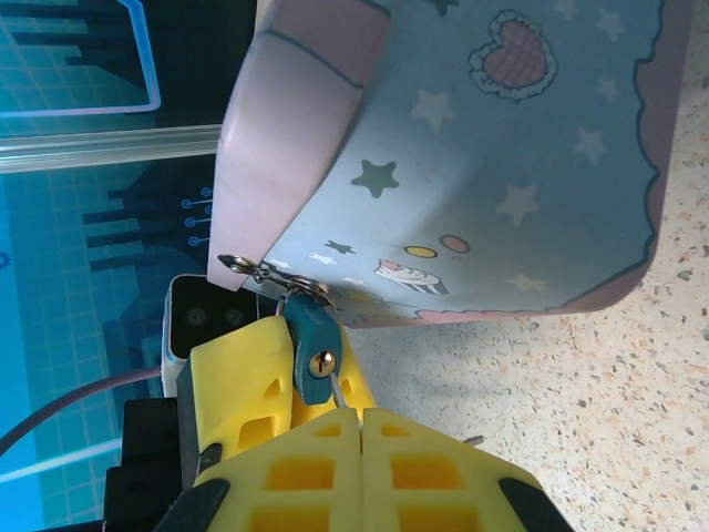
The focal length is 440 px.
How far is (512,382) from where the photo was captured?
21.5 centimetres

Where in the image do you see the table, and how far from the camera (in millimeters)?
(576,377), 176 millimeters

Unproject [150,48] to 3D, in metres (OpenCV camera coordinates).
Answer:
(-0.293, -0.316, 0.611)

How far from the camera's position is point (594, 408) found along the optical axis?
0.17 m

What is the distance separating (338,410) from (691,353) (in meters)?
0.12

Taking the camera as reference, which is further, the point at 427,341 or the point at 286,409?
the point at 427,341

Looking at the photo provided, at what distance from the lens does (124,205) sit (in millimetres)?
765

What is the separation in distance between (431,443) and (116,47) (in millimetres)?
711

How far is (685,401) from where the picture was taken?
13.6 centimetres

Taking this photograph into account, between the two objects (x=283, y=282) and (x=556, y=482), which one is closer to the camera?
(x=283, y=282)

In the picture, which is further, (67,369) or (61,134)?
(61,134)

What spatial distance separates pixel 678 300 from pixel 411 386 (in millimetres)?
218

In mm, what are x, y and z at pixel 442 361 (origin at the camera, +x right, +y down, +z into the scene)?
(55, 58, 277)

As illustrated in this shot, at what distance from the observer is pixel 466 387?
0.26 m

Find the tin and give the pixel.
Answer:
(487, 166)

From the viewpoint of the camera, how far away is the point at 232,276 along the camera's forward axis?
148 millimetres

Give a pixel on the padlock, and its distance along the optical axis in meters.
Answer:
(309, 329), 0.117 meters

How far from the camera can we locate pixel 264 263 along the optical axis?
0.382ft

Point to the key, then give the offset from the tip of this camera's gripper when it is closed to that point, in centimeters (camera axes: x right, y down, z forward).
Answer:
[338, 388], offset (-0.6, -0.1, 3.0)

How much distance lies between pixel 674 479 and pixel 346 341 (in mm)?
122

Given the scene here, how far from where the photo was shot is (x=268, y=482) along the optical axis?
6.7 centimetres
